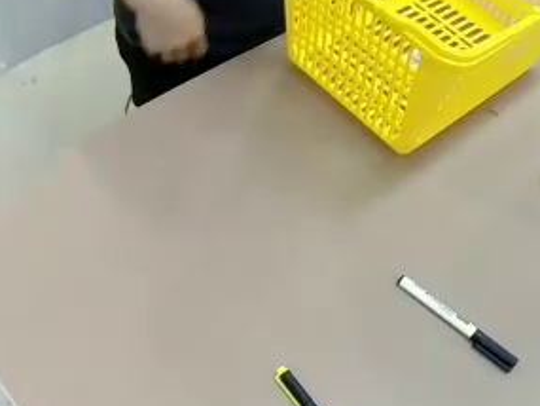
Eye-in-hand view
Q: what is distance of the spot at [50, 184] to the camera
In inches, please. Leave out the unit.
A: 26.2
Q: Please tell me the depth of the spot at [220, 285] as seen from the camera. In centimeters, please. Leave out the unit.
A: 62.1
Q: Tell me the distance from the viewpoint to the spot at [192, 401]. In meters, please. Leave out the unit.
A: 0.557
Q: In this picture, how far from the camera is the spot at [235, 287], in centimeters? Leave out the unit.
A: 62.2
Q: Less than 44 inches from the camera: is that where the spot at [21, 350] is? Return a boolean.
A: true
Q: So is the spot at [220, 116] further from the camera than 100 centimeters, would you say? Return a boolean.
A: false
